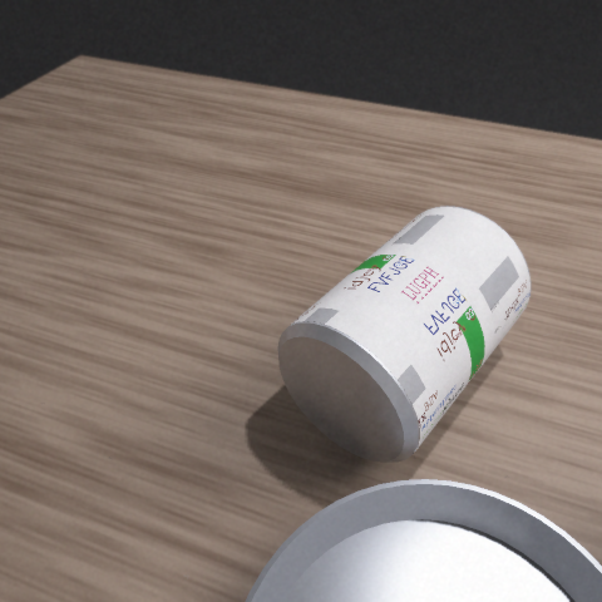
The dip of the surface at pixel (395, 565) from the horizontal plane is 0 deg.
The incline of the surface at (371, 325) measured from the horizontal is 8 deg.
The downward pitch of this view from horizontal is 44 deg.
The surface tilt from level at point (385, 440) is 90 deg.
